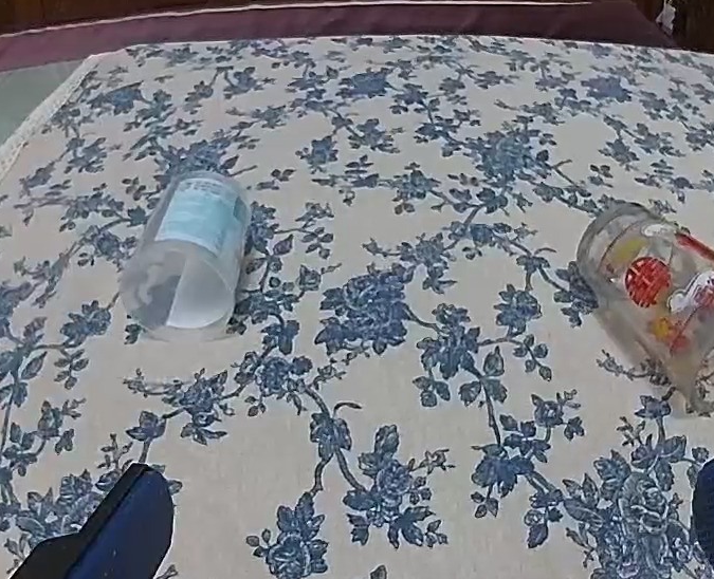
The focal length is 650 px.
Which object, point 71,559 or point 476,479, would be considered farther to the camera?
point 476,479

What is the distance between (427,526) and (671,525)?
10.1 centimetres

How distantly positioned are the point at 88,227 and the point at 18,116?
0.865ft

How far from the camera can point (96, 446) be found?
0.28 m

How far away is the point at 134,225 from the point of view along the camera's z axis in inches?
16.17

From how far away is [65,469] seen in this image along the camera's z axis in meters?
0.27

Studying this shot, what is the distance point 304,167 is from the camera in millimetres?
461

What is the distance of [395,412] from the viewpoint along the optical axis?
28.8 centimetres

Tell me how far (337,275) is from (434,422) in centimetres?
11.5

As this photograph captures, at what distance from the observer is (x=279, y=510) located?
25.0 centimetres

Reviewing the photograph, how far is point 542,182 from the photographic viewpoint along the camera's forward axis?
1.437 feet

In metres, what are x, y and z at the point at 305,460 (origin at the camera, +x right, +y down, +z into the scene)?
(-0.023, 0.072, 0.270)

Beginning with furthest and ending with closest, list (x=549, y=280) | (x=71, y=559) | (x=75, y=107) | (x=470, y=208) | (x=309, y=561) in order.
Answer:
(x=75, y=107) → (x=470, y=208) → (x=549, y=280) → (x=309, y=561) → (x=71, y=559)

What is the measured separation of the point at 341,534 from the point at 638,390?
157 mm

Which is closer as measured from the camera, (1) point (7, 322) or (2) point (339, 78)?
(1) point (7, 322)

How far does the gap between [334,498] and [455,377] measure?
0.09 metres

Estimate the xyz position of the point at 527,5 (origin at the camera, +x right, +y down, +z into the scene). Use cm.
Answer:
(32.5, -56.2, 116.4)

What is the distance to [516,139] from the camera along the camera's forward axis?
1.598 feet

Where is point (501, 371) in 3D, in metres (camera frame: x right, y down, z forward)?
(0.069, 0.039, 0.304)

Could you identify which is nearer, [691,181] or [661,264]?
[661,264]

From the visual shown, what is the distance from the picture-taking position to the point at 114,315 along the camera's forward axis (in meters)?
0.34

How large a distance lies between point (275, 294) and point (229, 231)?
0.05 metres

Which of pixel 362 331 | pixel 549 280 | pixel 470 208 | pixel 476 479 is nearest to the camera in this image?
pixel 476 479
